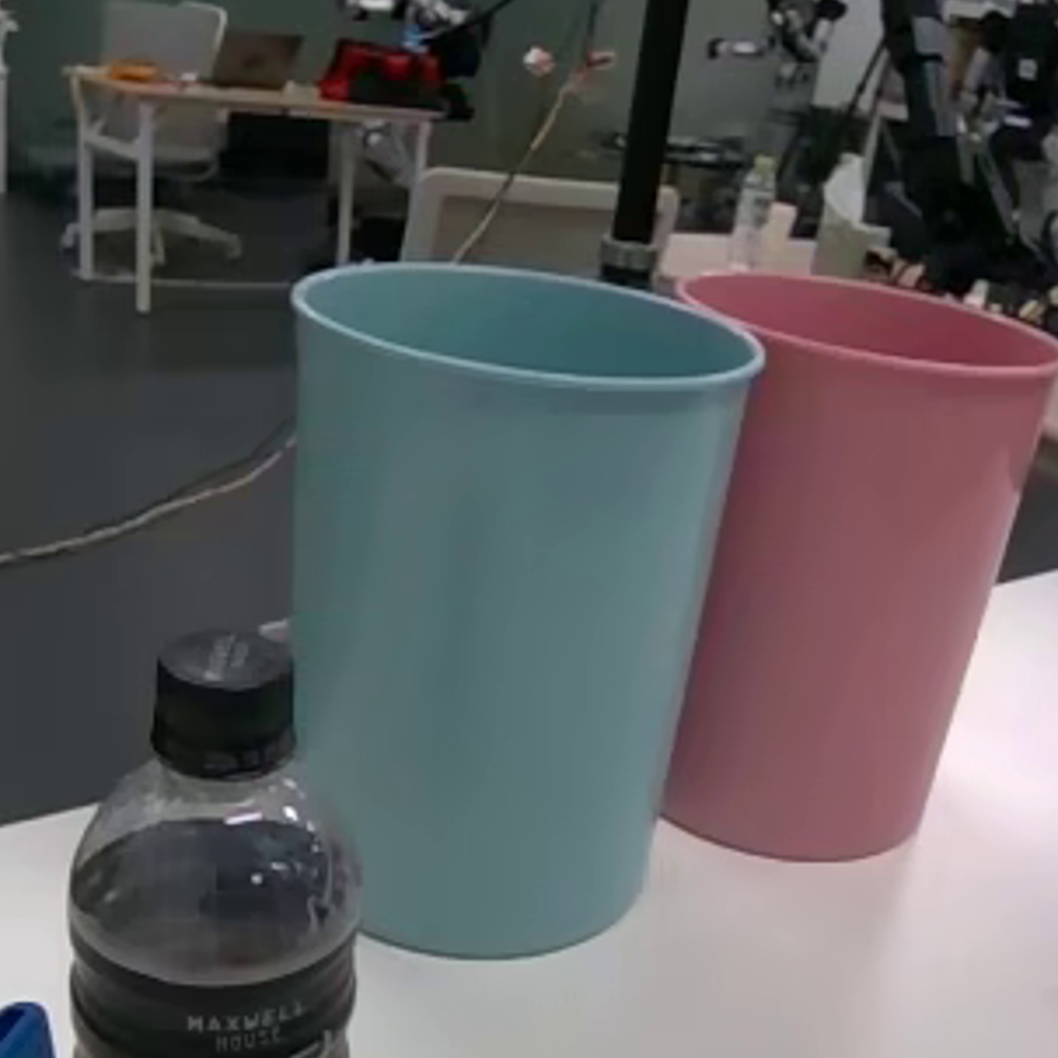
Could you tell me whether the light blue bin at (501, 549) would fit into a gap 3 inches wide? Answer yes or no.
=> No
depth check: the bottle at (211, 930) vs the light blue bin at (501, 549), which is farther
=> The light blue bin
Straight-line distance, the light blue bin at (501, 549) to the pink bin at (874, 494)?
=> Approx. 6.5 inches
